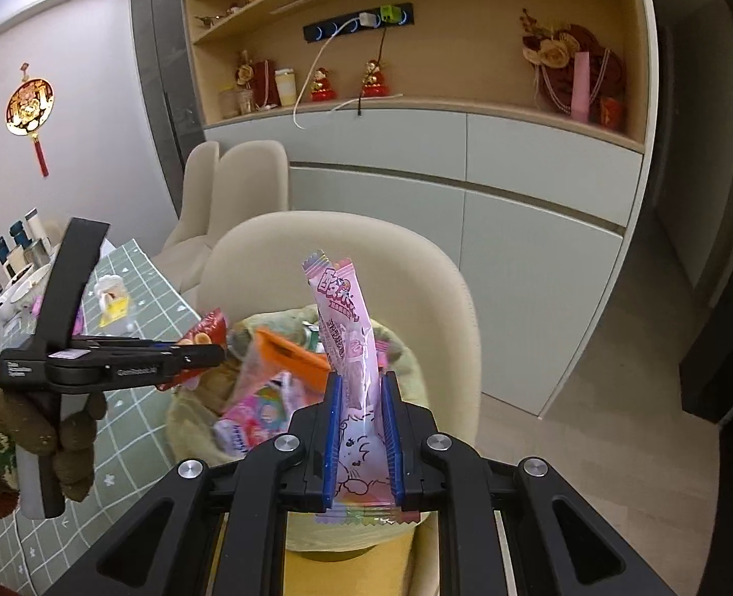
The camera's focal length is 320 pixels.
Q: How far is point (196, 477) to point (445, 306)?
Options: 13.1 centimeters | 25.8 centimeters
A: 25.8 centimeters
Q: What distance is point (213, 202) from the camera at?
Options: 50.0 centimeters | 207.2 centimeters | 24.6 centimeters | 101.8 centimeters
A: 101.8 centimeters
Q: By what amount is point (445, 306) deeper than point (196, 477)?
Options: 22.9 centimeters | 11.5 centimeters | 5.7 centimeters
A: 22.9 centimeters
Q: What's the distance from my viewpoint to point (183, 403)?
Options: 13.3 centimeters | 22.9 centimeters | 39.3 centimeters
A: 22.9 centimeters
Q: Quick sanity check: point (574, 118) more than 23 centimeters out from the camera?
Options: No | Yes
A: Yes
